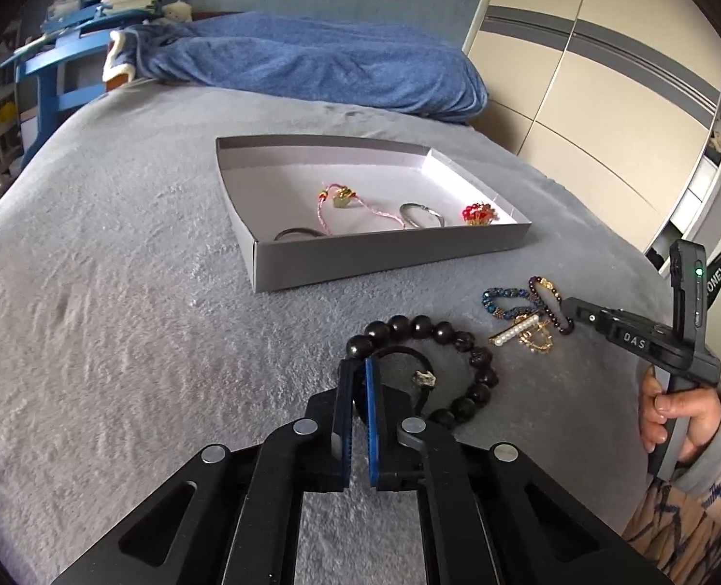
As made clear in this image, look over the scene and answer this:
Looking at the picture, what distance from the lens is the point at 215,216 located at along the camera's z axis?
208 millimetres

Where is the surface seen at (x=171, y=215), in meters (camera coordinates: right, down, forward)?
(-0.150, -0.062, 0.197)

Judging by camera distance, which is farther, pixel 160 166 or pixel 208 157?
pixel 208 157

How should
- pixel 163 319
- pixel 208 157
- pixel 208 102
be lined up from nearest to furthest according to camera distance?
pixel 163 319, pixel 208 157, pixel 208 102

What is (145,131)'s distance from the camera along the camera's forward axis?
316mm

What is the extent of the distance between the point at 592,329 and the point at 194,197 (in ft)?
1.306

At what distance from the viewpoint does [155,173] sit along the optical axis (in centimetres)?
23.5

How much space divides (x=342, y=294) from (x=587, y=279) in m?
0.350

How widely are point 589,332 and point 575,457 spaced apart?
15.1cm

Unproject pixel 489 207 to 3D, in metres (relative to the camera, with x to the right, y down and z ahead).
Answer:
(0.149, -0.099, 0.312)

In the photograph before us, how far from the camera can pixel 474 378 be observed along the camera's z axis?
157mm

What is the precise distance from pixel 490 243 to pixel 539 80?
5.448ft

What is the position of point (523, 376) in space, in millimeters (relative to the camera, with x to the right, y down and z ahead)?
(106, 55, 169)

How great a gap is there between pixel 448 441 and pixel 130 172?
0.351 metres

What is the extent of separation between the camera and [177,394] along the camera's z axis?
0.359 feet

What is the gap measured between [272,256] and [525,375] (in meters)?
0.171

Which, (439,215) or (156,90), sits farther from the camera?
(156,90)

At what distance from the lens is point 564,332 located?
21.3 cm

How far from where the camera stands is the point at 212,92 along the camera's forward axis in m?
0.585

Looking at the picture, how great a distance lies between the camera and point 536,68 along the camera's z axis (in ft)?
3.586

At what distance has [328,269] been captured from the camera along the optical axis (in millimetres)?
176

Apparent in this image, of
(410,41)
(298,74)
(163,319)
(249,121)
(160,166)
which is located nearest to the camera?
(163,319)

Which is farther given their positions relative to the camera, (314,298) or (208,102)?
(208,102)
